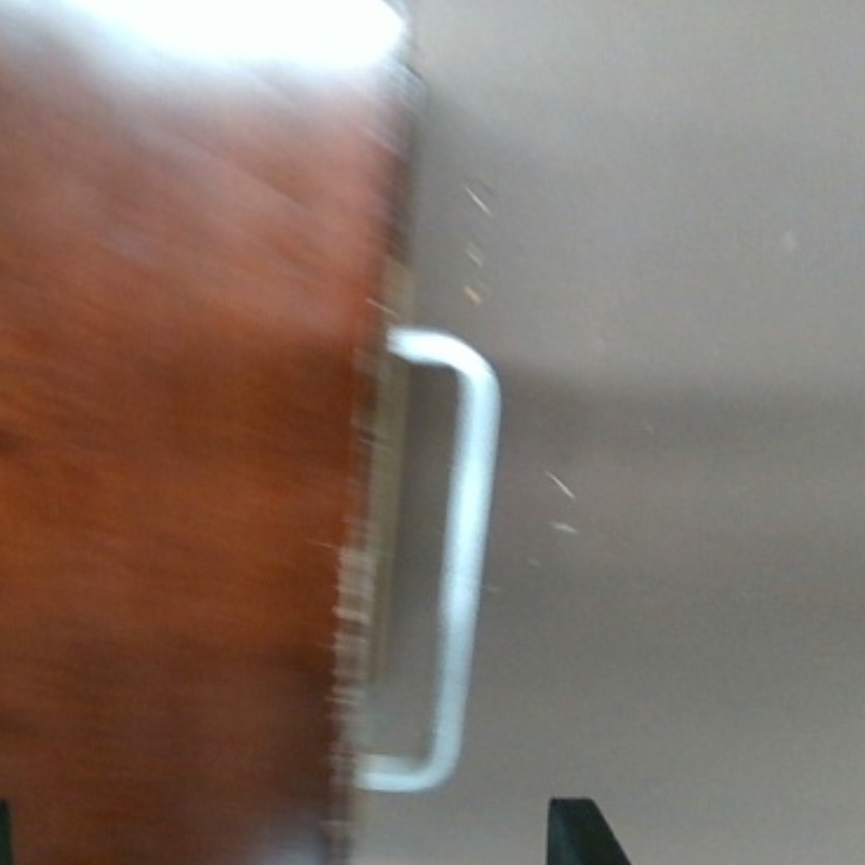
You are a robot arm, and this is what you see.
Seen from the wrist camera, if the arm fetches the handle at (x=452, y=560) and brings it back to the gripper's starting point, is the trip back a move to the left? yes
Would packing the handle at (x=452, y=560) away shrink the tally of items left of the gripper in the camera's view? no
